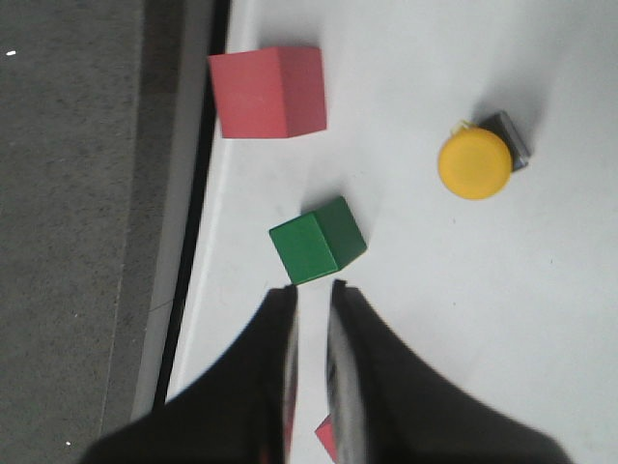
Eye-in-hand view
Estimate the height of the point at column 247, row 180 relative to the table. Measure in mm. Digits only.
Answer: 0
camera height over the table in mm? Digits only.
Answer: 324
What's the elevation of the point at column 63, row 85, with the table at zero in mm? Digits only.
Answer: 92
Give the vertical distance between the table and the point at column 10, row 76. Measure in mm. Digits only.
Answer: 91
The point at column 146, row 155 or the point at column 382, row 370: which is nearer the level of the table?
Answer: point at column 146, row 155
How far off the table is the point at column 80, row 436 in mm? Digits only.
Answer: 97
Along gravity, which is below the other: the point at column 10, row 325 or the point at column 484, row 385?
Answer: point at column 484, row 385
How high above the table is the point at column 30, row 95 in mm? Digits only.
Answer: 91
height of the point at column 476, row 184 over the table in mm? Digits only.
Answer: 71
